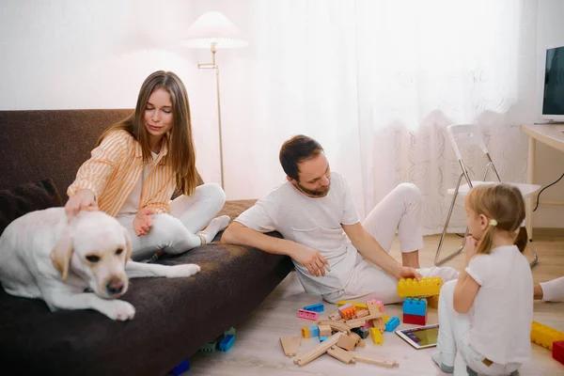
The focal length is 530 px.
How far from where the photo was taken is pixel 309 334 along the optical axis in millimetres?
2068

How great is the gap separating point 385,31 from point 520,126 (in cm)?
103

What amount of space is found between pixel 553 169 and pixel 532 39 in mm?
845

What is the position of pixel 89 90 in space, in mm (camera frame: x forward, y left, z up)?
(2771, 1002, 507)

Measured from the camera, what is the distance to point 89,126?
2.36m

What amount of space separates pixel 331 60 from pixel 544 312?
2.06 meters

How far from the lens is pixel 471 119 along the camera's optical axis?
11.2 ft

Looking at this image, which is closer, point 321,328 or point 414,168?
point 321,328

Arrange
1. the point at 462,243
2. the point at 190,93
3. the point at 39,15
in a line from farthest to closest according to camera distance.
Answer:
the point at 190,93 → the point at 462,243 → the point at 39,15

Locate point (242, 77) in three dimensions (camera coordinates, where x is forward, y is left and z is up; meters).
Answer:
(3.76, 0.28, 0.78)

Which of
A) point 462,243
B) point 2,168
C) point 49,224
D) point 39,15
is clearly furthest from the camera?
point 462,243

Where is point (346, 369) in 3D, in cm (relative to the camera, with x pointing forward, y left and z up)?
(180, -22, -61)

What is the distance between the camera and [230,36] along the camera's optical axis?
3.24 metres

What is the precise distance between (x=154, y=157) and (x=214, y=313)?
696 mm

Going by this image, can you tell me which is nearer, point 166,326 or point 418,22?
point 166,326

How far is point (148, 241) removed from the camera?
1882 millimetres

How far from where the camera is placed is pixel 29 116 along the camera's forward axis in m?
2.10

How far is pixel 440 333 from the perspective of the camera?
1744 mm

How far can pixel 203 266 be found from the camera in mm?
1803

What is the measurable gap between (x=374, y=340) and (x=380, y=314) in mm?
138

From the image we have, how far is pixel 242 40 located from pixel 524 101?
1.81m

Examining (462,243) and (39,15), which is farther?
(462,243)

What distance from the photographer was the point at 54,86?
2521 millimetres
